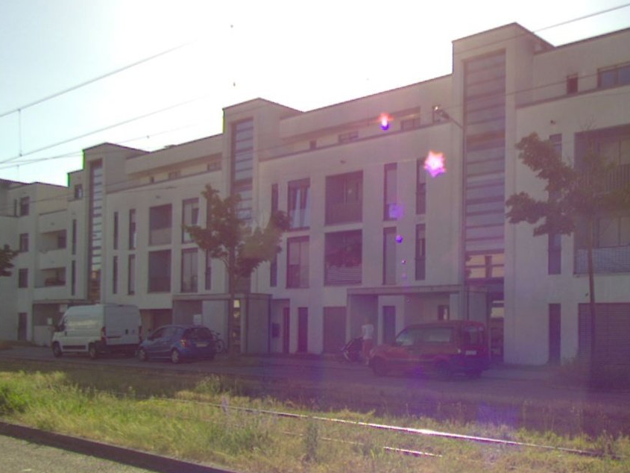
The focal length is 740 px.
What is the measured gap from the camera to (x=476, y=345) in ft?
69.9

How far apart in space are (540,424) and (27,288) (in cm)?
5738

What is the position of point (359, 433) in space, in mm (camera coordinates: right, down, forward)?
(630, 2642, 10145)

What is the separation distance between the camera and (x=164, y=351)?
3133 cm

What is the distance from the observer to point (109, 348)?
35088 mm

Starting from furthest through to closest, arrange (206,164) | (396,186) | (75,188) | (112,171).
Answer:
(75,188)
(112,171)
(206,164)
(396,186)

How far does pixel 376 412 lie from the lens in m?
12.2

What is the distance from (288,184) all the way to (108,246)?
57.8 ft

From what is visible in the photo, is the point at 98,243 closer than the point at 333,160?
No

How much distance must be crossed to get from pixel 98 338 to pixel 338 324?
10.9 m

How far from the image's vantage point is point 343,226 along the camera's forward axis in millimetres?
35304

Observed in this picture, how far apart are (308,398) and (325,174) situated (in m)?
21.9

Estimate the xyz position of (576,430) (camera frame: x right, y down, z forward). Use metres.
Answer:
(3.79, 2.71, 10.23)

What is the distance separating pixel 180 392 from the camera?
639 inches

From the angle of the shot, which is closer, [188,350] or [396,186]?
[188,350]

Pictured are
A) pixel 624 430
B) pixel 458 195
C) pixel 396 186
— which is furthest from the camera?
pixel 396 186

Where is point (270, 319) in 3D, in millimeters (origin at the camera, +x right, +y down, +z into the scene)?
(-2063, 3906, 35997)

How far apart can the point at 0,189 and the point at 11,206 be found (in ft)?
5.58

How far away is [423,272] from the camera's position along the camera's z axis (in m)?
31.5

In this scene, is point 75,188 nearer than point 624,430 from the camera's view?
No

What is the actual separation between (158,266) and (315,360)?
19124 mm

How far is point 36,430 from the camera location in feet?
30.6

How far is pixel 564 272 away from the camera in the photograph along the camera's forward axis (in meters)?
26.7
